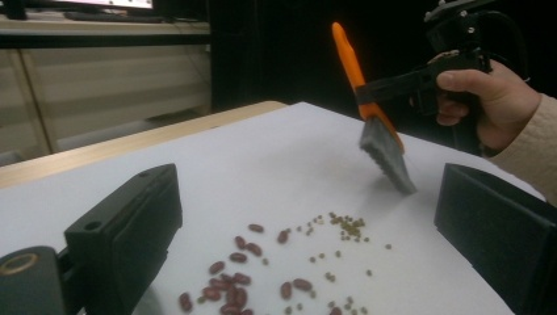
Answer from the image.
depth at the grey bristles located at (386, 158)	35.3cm
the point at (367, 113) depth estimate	35.2cm
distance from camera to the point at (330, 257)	27.3cm
